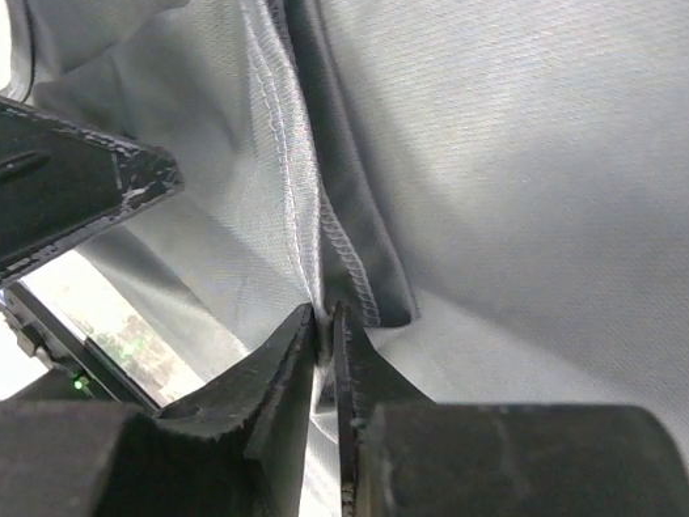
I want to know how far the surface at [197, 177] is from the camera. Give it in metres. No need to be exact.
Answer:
Somewhere near 0.19 metres.
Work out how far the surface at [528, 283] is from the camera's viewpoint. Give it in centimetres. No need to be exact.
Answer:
Depth: 14 centimetres.
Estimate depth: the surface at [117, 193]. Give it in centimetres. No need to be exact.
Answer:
14 centimetres, roughly.
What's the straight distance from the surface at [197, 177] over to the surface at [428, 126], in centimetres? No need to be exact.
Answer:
My estimate is 10 centimetres.
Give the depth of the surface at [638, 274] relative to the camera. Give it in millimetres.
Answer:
The camera is 122 millimetres from the surface at [638, 274].
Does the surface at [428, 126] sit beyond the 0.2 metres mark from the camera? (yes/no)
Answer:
no
